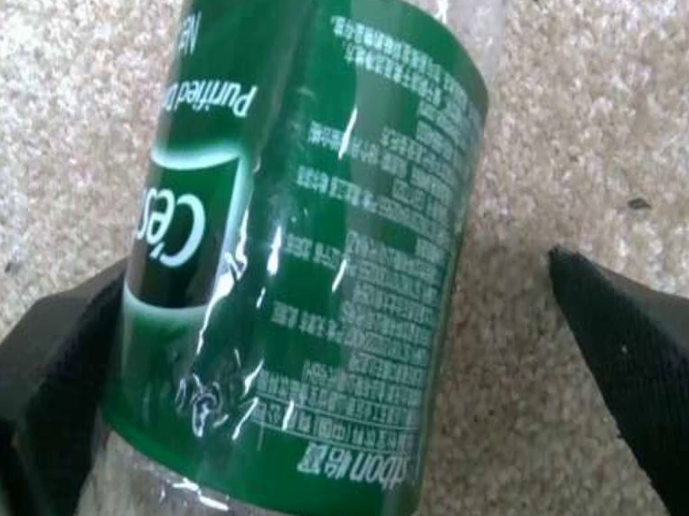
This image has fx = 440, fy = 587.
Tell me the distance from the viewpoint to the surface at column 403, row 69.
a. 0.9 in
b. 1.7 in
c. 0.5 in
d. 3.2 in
d
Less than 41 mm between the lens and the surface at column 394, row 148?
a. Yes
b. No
b
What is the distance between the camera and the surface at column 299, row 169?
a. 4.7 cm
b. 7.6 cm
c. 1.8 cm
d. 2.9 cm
b
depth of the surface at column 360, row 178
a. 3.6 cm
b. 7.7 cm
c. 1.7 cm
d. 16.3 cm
b
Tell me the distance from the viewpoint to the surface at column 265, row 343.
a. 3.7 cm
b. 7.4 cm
b
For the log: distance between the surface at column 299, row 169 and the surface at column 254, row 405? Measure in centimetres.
3.1 cm
